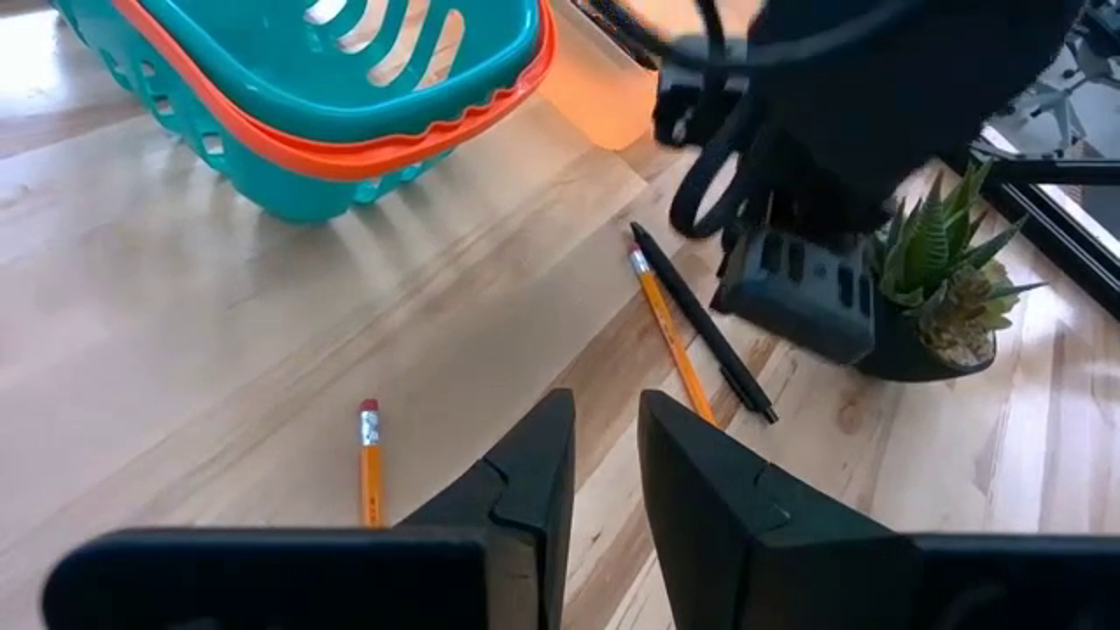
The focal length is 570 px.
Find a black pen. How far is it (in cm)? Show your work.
Position in the image: (744, 385)
Edges: (630, 224), (771, 422)
Span in the image = sqrt((771 - 630)^2 + (422 - 224)^2) = 243 px
Physical span ≈ 14.9 cm
Distance = focal length * physical span / span in the image = 570 * 14.9 / 243 = 35.0 cm
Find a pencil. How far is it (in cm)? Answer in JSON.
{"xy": [658, 307], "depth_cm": 33.9}
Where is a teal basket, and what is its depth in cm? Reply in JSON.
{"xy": [270, 55], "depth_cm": 32.3}
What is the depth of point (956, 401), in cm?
42.2
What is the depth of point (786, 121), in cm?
16.5
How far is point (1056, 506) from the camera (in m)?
0.413
